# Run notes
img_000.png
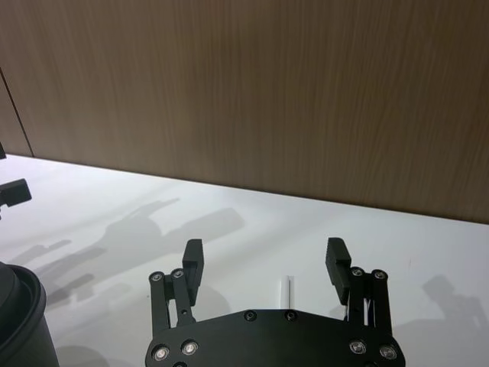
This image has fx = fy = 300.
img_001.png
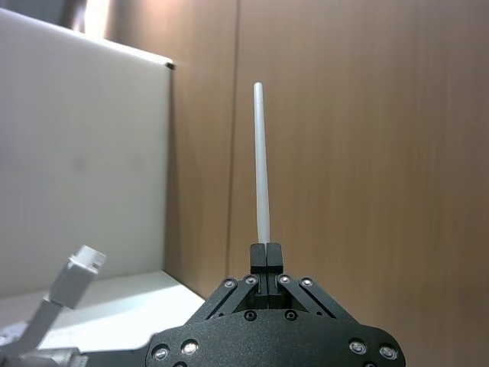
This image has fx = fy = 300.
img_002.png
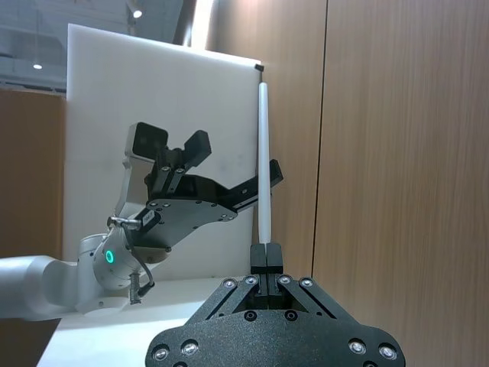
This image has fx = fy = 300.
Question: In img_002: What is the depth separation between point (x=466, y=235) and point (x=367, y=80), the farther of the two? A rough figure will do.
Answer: 15cm.

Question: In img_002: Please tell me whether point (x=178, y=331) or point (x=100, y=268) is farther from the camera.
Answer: Point (x=100, y=268).

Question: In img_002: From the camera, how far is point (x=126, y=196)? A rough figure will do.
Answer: 34cm.

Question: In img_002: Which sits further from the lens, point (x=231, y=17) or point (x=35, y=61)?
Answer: Point (x=35, y=61).

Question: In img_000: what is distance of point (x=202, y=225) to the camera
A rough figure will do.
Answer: 39cm.

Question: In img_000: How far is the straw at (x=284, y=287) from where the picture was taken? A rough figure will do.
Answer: 30cm.

